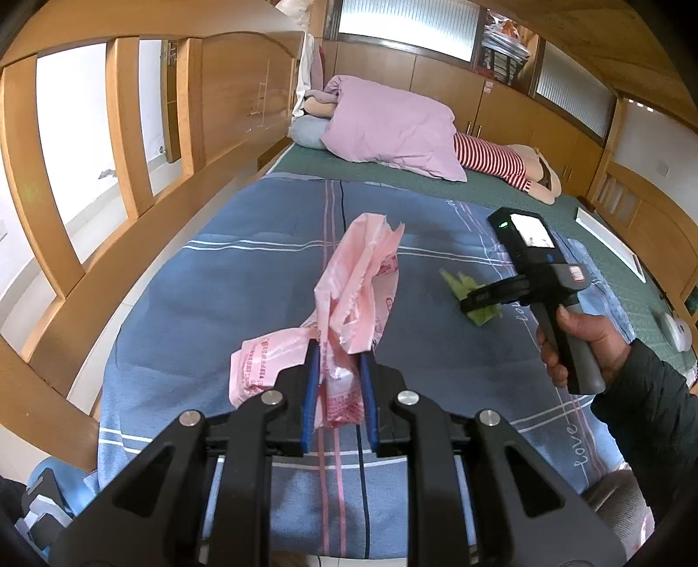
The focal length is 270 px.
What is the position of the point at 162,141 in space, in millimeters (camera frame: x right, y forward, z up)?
(-1419, 1602, 1124)

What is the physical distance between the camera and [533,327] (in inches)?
13.35

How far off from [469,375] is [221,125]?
565mm

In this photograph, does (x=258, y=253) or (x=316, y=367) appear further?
(x=258, y=253)

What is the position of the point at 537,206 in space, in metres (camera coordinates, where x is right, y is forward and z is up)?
(0.788, 0.820, 0.297)

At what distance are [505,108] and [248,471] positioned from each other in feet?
5.38

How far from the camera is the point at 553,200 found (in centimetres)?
88.2

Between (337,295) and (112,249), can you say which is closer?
(337,295)

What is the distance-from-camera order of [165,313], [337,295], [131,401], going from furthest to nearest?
[165,313]
[131,401]
[337,295]

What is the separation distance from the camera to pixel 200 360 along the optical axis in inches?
9.69

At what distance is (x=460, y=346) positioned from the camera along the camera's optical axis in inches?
11.94

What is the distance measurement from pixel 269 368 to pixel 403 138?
829 millimetres

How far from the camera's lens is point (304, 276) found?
1.177ft

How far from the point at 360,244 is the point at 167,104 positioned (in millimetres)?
2254

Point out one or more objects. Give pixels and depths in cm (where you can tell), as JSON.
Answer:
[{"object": "blue striped bedspread", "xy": [244, 279], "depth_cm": 34.3}, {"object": "wooden bed rail", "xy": [87, 244]}, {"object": "green paper", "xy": [483, 315], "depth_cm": 33.5}, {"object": "crumpled pink plastic bag", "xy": [356, 284], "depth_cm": 13.4}, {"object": "green mat", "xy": [611, 261]}, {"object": "pink pillow", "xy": [388, 127], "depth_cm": 75.1}]

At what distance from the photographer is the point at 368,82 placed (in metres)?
0.82

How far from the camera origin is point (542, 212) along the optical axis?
77.6cm

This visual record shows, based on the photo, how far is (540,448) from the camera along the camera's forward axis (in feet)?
0.65
